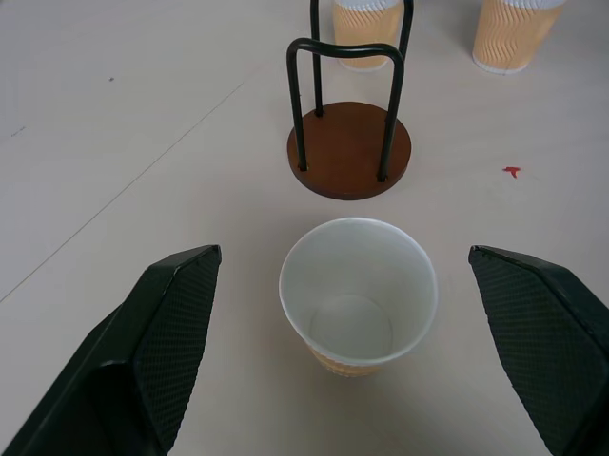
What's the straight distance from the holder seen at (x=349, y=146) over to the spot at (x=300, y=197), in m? Just about 0.063 m.
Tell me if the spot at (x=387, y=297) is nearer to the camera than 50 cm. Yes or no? yes
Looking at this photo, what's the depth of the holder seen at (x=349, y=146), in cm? I'd say 32.0 cm.
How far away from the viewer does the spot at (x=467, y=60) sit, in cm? I'd say 37.5 cm.
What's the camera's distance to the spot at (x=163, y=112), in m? I'd say 0.370 m.
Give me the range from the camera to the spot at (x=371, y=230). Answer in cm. Maybe 19.7 cm.
